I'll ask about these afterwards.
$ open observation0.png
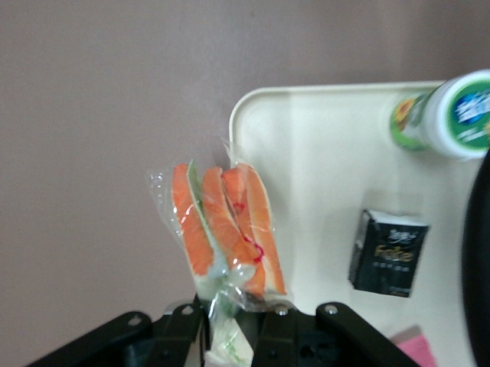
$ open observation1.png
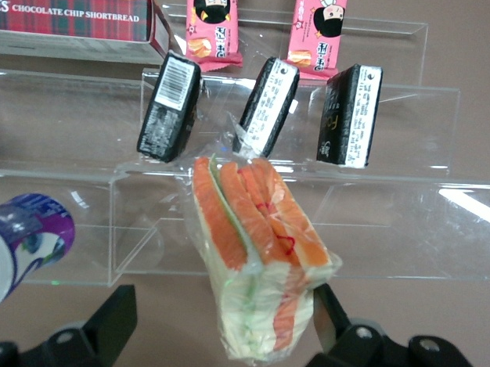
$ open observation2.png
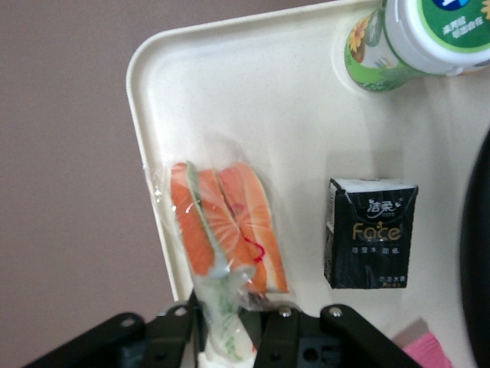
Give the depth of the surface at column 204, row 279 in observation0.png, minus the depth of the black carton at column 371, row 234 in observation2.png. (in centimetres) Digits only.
-7.3

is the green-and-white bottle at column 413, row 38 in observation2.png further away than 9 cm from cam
Yep

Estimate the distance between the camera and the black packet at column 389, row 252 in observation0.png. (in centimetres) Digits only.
25.7

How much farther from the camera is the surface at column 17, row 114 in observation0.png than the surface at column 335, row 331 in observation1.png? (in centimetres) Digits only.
18.7

